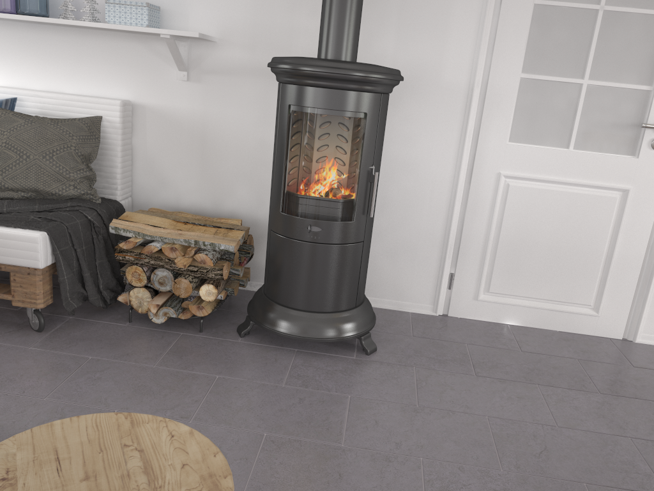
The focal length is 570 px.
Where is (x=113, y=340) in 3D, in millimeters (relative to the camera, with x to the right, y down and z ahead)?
(-880, 391, 2334)

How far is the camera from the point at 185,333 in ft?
8.07

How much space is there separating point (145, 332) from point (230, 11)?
1526 mm

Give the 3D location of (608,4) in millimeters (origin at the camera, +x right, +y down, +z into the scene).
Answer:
(1240, -1062, 2495)

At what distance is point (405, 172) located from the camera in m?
2.77

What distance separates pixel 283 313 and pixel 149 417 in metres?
1.33

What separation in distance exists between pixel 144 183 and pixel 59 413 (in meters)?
1.41

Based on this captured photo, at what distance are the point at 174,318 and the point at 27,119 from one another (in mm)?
1119

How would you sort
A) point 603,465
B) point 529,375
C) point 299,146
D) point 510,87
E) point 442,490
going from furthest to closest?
1. point 510,87
2. point 529,375
3. point 299,146
4. point 603,465
5. point 442,490

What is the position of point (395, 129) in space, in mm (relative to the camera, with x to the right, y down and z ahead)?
(327, -557, 2719)

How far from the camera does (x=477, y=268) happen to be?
286cm

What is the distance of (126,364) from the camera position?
7.09ft

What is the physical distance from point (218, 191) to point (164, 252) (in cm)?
62

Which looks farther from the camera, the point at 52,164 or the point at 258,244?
the point at 258,244

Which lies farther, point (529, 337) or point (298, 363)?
point (529, 337)

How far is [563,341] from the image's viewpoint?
2785mm

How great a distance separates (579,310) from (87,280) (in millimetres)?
2351

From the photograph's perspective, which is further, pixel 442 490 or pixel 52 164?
pixel 52 164

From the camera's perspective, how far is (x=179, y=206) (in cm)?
295

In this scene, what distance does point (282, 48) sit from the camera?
2677 millimetres

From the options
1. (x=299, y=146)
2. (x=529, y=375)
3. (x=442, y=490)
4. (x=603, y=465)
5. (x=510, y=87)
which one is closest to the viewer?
(x=442, y=490)

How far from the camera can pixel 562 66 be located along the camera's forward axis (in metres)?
2.58

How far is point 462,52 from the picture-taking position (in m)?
2.59
